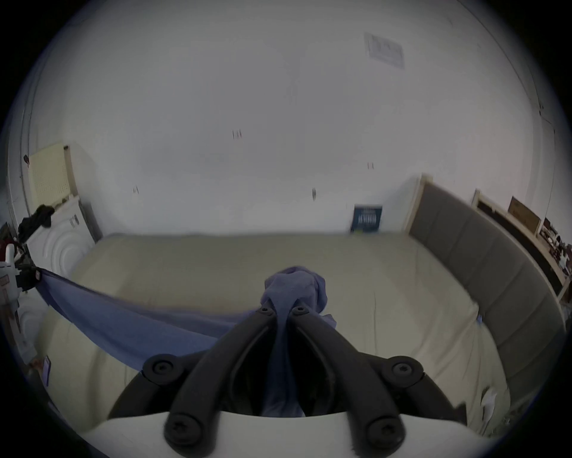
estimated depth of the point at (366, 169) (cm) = 72.9
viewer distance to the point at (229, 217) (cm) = 80.7
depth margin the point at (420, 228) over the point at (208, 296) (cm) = 22.5
